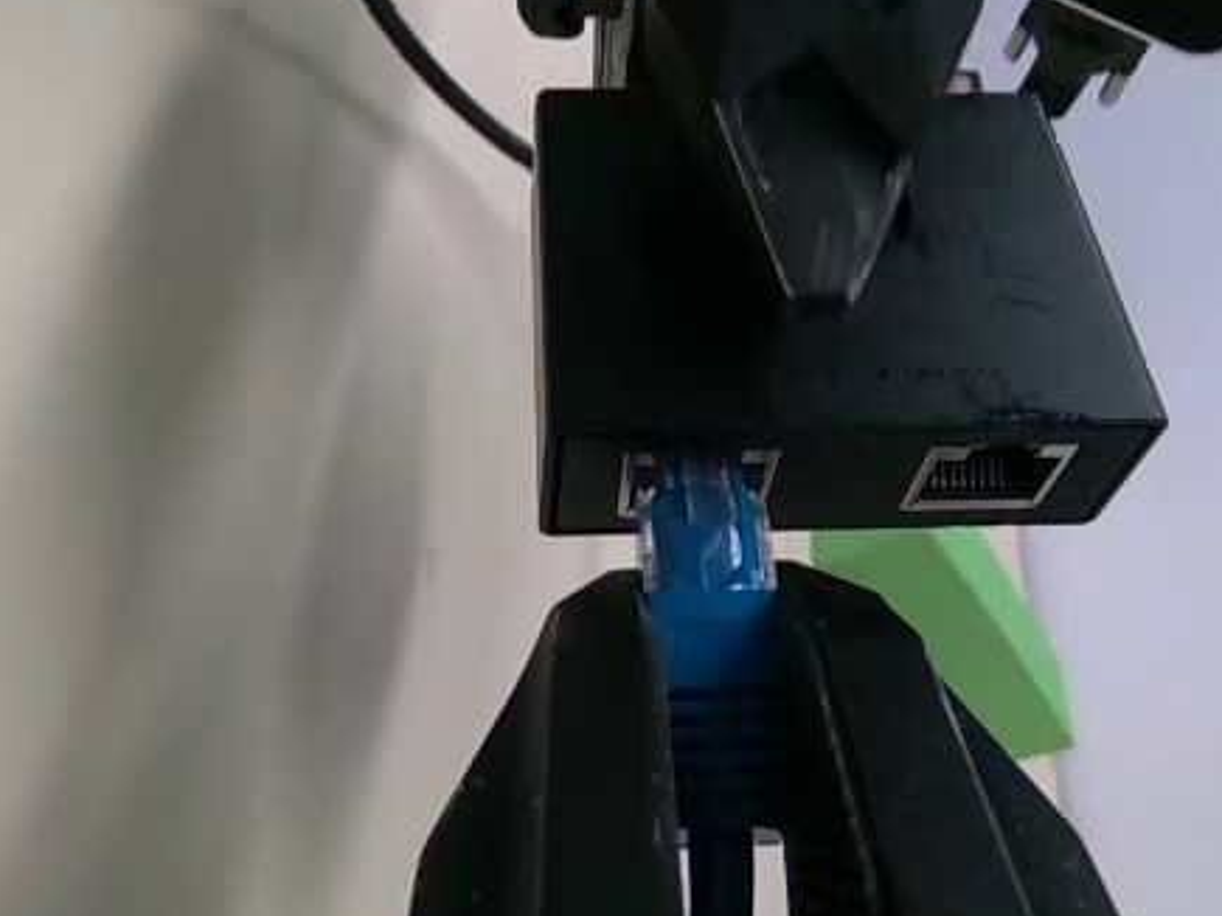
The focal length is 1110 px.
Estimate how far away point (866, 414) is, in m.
0.106
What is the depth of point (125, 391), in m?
0.172
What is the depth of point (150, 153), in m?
0.193
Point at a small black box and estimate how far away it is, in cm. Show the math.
Pixel: (979, 391)
Endpoints: (540, 312), (1119, 305)
Span in the image = √((1119 − 540)² + (312 − 305)²) = 579 px
Physical span ≈ 6.0 cm
Distance from the camera = focal length × physical span ÷ span in the image = 1110 × 6.0 ÷ 579 = 11.5 cm
